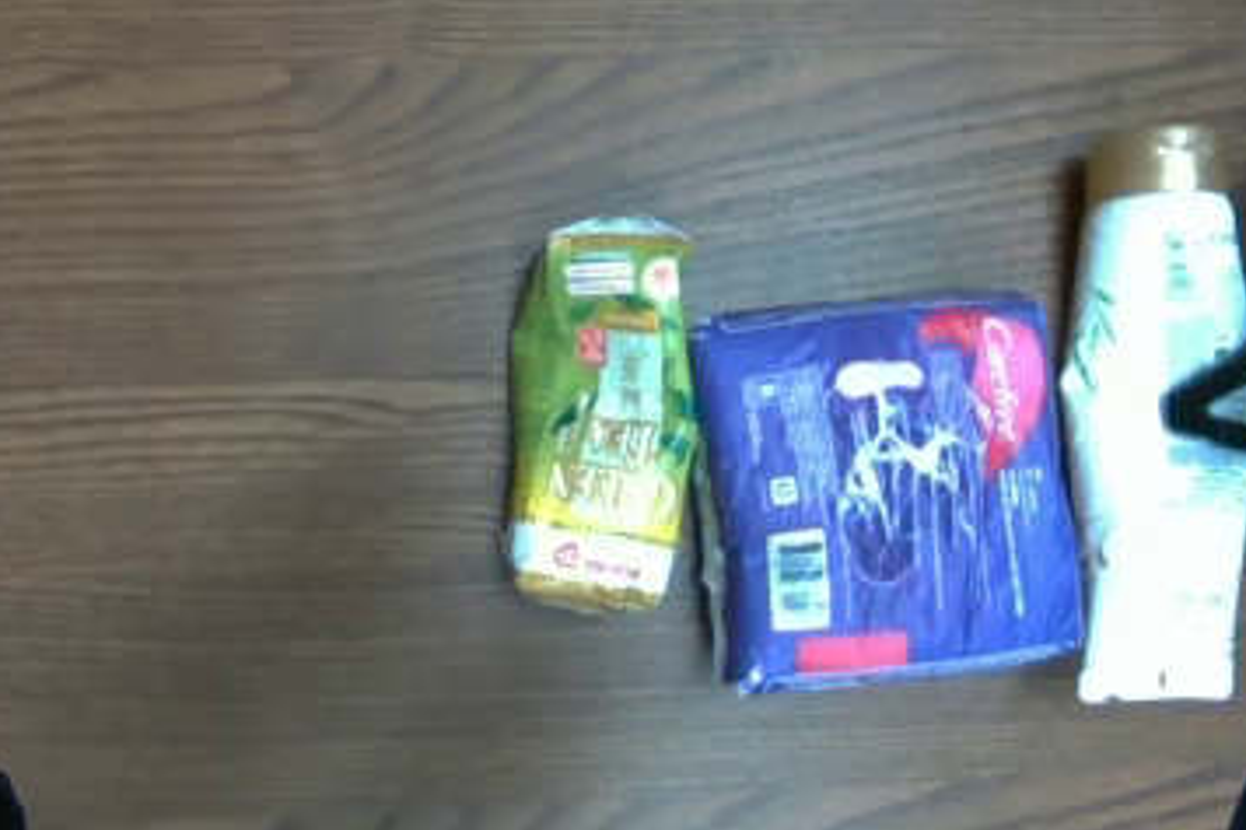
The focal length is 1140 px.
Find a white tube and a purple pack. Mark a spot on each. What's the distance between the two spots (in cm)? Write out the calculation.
White tube: at (1163, 306), depth ≈ 40.8 cm
Purple pack: at (890, 569), depth ≈ 37.7 cm
Difference across the image ≈ 14.0 cm
Depth difference = 40.8 − 37.7 = 3.1 cm
Distance = √(difference across the image² + depth difference²) = √(14.0² + 3.1²) = 14.3 cm
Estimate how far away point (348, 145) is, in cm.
43.7
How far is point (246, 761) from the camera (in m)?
0.424
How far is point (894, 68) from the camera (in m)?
0.447
